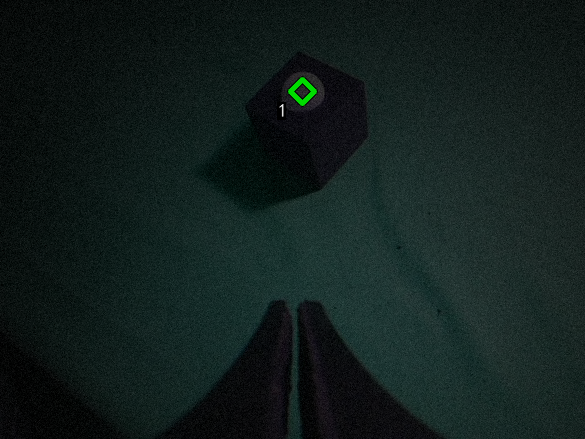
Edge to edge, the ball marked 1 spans 4 cm.
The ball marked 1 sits 39 cm from the camera.
